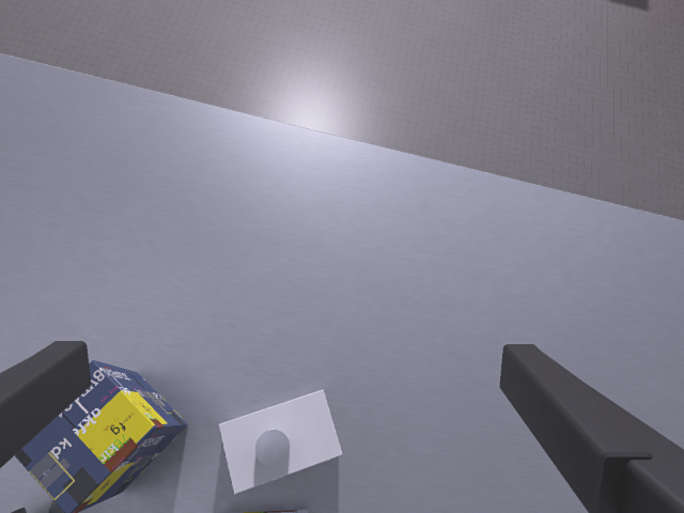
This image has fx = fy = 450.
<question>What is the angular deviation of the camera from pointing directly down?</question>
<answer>20 degrees</answer>
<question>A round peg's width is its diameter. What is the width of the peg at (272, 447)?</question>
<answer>2.4 cm</answer>
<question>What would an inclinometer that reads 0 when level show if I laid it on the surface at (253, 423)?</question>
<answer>0 degrees</answer>
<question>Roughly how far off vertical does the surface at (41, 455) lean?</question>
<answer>90 degrees</answer>
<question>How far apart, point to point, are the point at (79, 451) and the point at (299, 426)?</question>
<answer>14.2 cm</answer>
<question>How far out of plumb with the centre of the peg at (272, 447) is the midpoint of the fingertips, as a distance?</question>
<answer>3.6 cm</answer>
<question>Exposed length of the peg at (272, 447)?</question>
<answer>1.1 cm</answer>
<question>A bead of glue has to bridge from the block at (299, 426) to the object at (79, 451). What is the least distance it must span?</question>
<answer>2.8 cm</answer>
